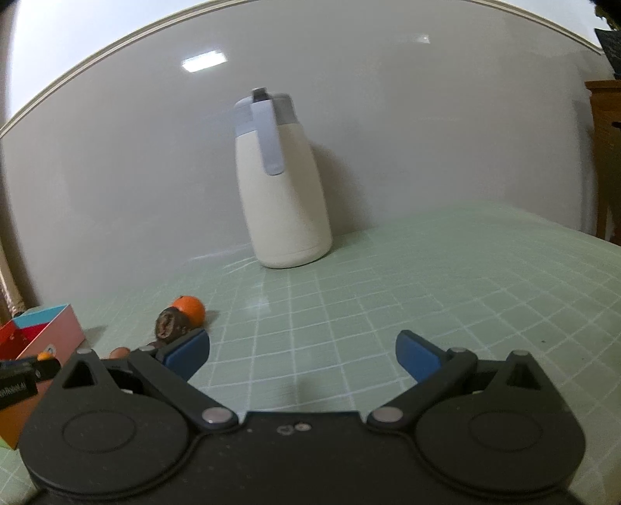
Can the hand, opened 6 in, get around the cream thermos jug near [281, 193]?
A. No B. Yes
B.

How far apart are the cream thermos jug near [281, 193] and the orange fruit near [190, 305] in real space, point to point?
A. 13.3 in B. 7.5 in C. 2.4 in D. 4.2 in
B.

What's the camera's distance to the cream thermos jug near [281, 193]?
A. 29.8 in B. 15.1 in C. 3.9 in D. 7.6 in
B.

